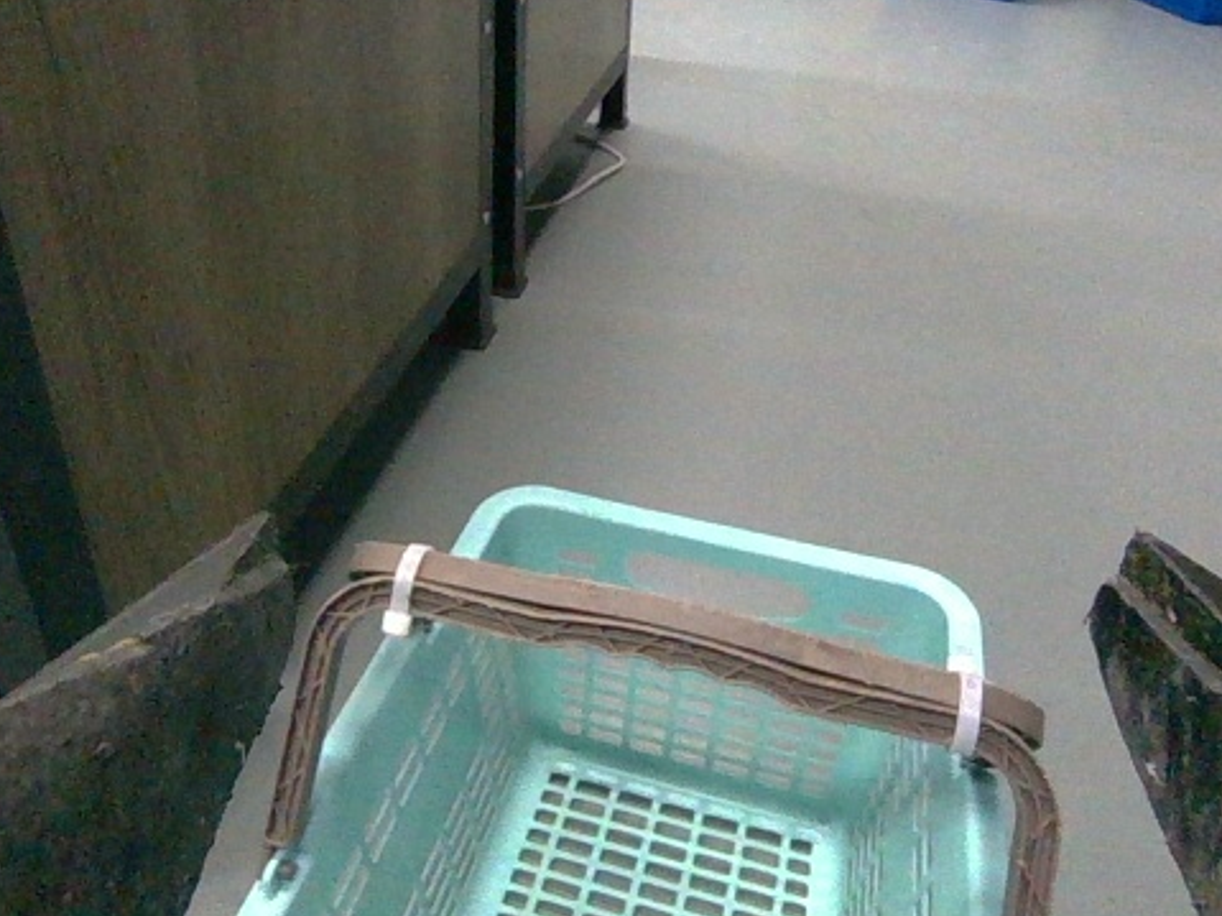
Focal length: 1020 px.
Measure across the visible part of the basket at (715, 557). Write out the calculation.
Real size ≈ 27.8 cm
Opposite edges: (292, 713), (1042, 713)
Size in pixels = 1042 − 292 = 750 px
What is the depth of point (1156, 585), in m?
0.09
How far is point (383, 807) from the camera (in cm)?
46.2
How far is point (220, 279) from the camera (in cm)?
57.1
